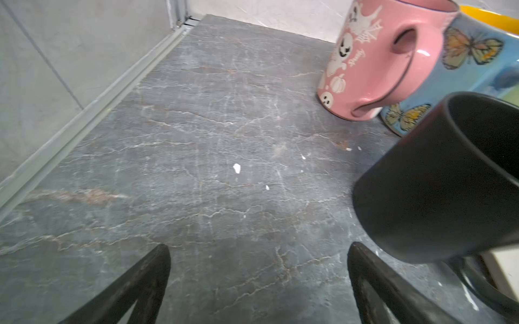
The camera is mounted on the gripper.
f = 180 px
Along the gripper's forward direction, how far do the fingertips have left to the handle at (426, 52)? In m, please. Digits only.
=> 0.083
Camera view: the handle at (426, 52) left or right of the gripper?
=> right
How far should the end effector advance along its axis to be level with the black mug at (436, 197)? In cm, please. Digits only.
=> 1.8
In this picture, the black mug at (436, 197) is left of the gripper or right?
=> right
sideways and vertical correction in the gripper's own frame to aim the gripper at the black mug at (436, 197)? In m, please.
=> 0.100 right and 0.021 up
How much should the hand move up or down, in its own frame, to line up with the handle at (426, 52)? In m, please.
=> 0.090 up
